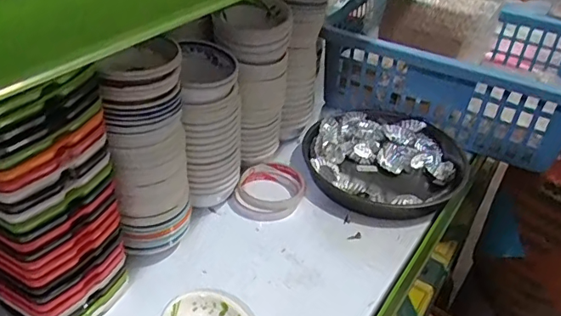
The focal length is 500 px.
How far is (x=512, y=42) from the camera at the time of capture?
883 millimetres

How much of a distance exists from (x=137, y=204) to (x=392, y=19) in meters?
0.518

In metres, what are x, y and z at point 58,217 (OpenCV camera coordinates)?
(-0.169, 0.045, 0.383)

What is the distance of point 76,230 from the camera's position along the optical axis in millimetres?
407

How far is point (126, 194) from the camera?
1.552 ft

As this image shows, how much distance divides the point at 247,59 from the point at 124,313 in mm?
296

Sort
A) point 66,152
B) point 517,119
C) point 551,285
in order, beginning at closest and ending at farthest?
point 66,152 → point 517,119 → point 551,285

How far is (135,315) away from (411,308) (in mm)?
378

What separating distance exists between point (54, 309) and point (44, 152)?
0.484ft

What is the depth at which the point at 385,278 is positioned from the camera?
54.7 centimetres

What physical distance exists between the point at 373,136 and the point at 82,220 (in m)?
0.436

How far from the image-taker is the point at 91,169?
1.304 ft

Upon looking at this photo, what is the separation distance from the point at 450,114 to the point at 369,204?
0.701 feet

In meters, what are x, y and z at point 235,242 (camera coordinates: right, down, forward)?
(-0.051, 0.095, 0.570)

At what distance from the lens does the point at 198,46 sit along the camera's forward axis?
554mm

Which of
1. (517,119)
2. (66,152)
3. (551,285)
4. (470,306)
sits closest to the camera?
(66,152)

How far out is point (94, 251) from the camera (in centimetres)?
43.5

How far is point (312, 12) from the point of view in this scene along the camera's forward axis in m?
0.653

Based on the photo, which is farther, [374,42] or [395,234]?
[374,42]

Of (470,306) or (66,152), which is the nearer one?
(66,152)

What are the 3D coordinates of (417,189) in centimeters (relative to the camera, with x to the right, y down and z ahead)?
(18.6, 4.2, 68.5)

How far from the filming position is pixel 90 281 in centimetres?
43.9

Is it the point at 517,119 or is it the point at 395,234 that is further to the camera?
the point at 517,119
